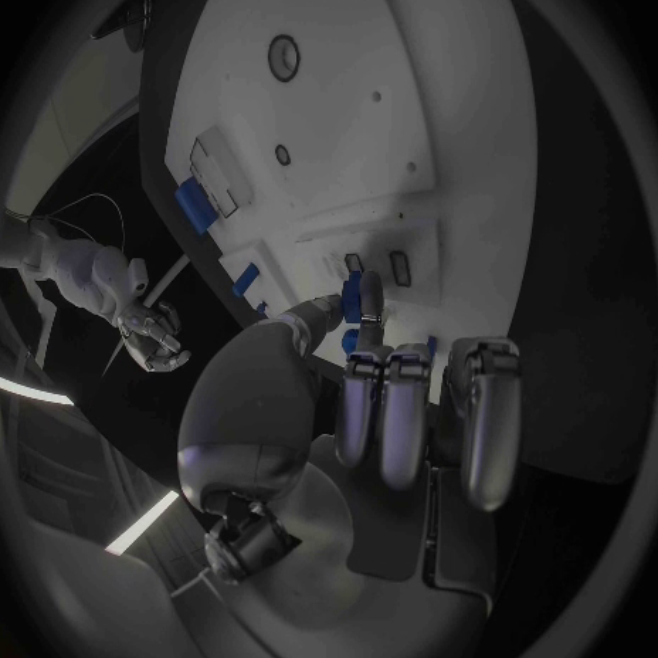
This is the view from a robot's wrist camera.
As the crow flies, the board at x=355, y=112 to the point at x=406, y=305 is 11.8 cm.
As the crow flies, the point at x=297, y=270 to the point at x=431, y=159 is 16.4 cm.
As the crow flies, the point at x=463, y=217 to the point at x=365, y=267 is 7.3 cm.
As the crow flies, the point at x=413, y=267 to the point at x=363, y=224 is 4.0 cm.
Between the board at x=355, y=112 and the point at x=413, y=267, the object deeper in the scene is the point at x=413, y=267.
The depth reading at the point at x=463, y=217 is 8.1 cm.
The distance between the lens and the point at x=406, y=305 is 15.2 cm.
